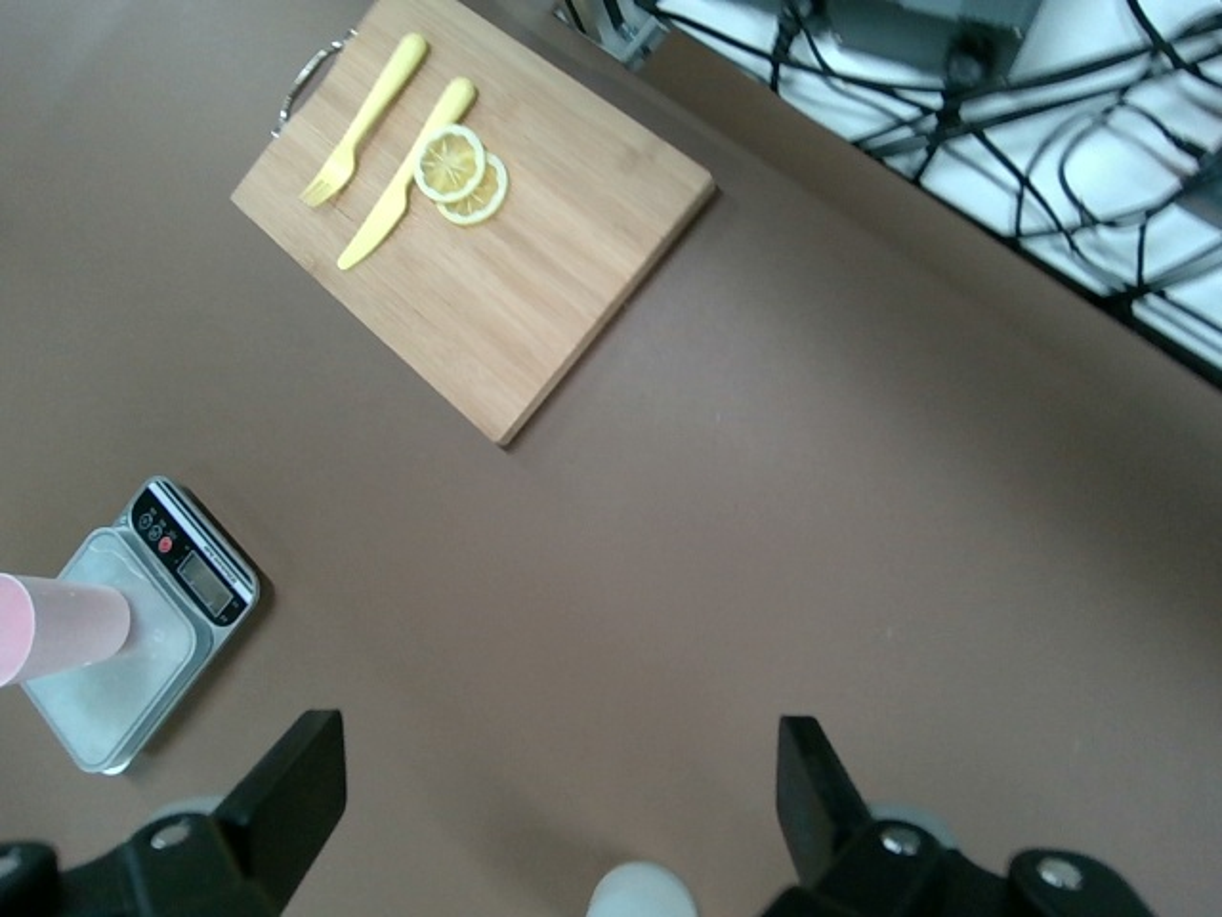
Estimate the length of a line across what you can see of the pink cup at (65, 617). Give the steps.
True size ≈ 6.1 cm
Edge pixels: (65, 581), (65, 669)
Size in the image = 669 − 581 = 88 px
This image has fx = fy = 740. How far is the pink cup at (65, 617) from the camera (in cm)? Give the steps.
Distance = focal length × true size ÷ size in the image = 740 × 6.1 ÷ 88 = 51.3 cm
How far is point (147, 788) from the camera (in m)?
0.587
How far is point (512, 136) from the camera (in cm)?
54.6
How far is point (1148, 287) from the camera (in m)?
0.442
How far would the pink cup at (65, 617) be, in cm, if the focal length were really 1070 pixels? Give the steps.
Distance = focal length × true size ÷ size in the image = 1070 × 6.1 ÷ 88 = 74.2 cm
